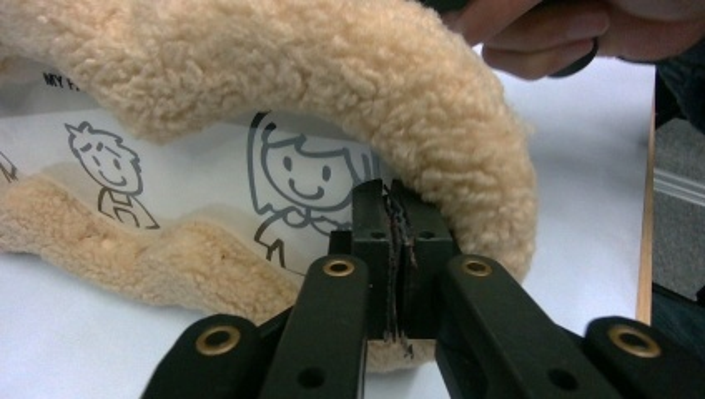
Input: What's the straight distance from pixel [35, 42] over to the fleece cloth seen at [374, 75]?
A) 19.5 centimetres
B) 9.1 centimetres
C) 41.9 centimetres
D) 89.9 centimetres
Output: B)
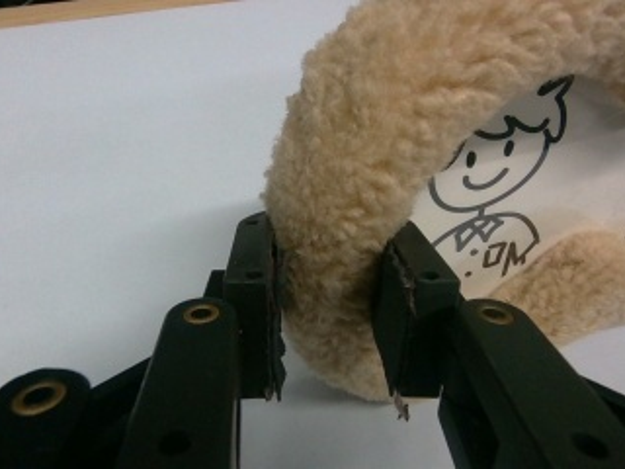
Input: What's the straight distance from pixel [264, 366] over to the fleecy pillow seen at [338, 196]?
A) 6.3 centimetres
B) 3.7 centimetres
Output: B)
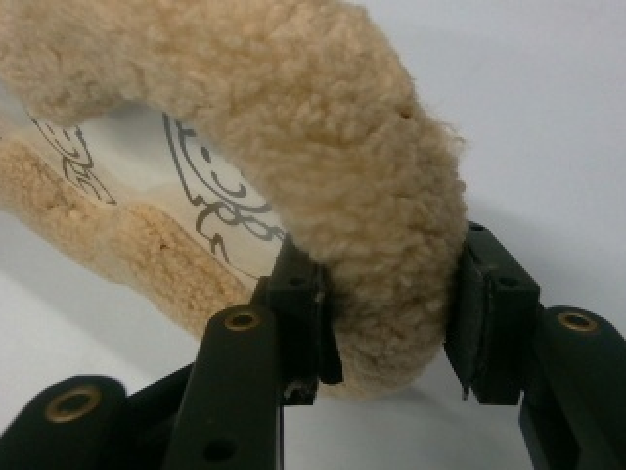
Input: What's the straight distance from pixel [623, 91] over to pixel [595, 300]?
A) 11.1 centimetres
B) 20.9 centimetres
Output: A)
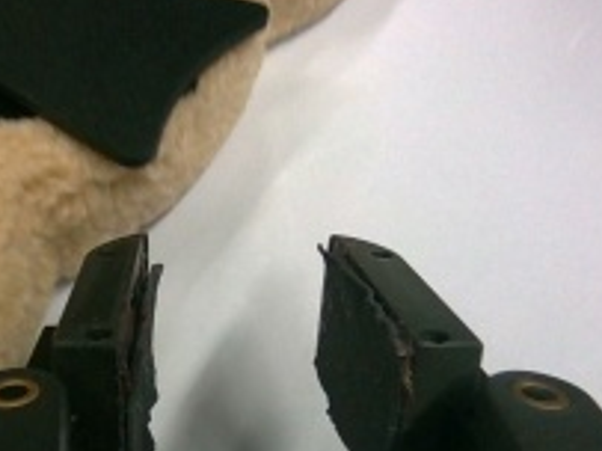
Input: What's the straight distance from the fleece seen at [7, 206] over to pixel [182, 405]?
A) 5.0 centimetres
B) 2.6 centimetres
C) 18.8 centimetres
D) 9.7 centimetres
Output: A)
